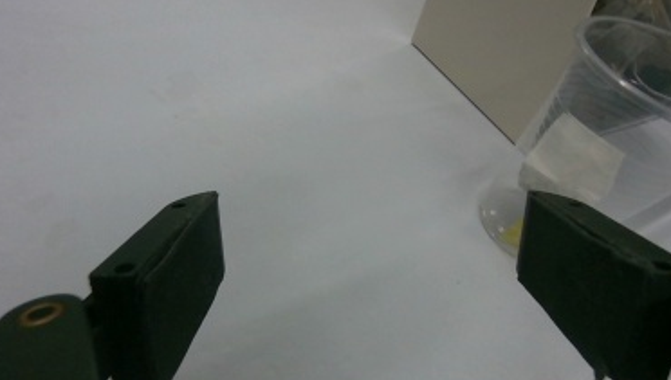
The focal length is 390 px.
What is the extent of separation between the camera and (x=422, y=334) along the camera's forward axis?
156mm

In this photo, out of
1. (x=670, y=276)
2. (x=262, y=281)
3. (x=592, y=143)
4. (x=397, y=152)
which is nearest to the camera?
(x=670, y=276)

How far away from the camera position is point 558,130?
14.4cm

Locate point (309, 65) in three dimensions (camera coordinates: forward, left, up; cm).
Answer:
(25.4, 1.7, 8.1)

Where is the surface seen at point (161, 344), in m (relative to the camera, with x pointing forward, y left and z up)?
(0.067, 0.030, -0.026)

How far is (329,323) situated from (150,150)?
0.377ft

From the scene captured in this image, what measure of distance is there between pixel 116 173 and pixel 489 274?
0.174 metres

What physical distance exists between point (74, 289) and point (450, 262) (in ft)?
0.495

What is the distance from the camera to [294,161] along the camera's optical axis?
0.199m

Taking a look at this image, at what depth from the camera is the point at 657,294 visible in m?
0.062

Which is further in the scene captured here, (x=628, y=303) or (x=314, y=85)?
(x=314, y=85)

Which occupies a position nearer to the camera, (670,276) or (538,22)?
(670,276)

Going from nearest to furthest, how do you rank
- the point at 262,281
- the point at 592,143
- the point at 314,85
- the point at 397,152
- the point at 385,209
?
the point at 592,143
the point at 262,281
the point at 385,209
the point at 397,152
the point at 314,85

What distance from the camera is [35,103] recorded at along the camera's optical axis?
0.189 metres

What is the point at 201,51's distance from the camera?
0.790ft

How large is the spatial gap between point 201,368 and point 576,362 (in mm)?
148

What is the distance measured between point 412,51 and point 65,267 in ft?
0.831

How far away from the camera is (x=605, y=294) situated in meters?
0.069

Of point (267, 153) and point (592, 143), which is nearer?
point (592, 143)

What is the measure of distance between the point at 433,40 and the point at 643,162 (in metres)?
0.182

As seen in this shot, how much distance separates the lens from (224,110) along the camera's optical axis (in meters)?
0.212

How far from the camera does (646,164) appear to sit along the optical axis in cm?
12.6

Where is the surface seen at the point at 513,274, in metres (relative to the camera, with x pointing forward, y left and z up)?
(0.182, -0.083, -0.040)
